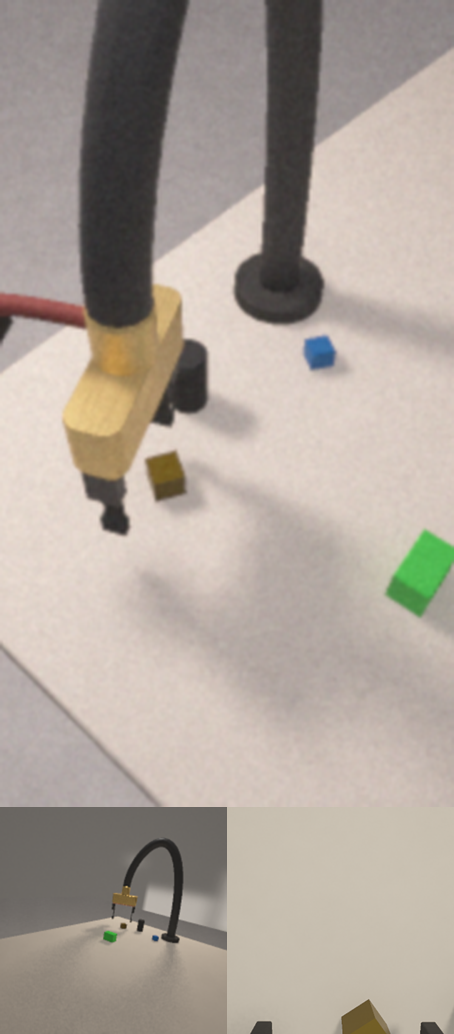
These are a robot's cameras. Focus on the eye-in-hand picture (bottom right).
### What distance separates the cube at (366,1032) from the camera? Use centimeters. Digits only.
16.0

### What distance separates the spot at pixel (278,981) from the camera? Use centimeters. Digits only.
18.0

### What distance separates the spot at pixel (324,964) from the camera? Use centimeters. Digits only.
18.0

